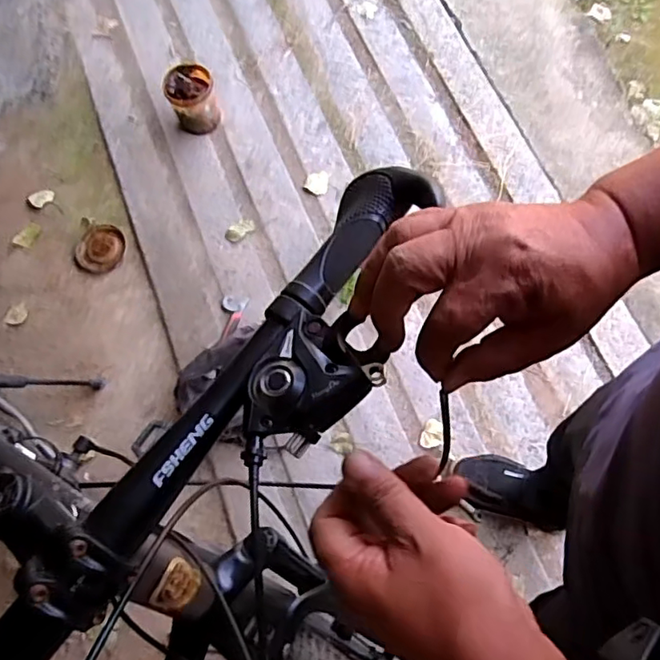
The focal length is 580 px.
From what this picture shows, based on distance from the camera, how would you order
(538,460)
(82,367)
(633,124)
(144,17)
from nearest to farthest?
1. (538,460)
2. (82,367)
3. (633,124)
4. (144,17)

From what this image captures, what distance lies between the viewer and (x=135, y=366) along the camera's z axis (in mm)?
1333

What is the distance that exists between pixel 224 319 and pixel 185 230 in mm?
268

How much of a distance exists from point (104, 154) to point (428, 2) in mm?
987

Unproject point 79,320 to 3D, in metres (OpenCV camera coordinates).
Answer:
(-0.570, -0.019, 1.379)

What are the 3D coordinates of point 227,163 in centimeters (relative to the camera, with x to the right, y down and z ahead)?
(-25.3, -41.5, 150.3)

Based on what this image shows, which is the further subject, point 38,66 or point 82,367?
point 38,66

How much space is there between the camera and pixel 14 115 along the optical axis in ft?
5.269

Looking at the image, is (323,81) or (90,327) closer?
(90,327)

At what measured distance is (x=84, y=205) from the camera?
1.500 metres

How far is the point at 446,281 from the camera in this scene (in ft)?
0.937

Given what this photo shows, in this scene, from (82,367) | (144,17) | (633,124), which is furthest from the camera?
(144,17)

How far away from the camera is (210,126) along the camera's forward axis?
1.547 meters

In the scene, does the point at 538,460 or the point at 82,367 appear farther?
the point at 82,367

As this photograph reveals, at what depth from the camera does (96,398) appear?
1.316m

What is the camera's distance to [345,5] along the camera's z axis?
1734 mm

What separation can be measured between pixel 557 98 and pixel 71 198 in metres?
1.266

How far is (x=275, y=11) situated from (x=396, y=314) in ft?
5.470

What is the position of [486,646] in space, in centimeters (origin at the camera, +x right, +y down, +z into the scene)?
(6.8, 13.7, 24.0)

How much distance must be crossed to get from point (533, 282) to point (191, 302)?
1196 millimetres

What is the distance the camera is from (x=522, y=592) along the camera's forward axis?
1.113 m

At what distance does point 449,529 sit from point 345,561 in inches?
2.13

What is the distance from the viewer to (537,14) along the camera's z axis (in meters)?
1.630
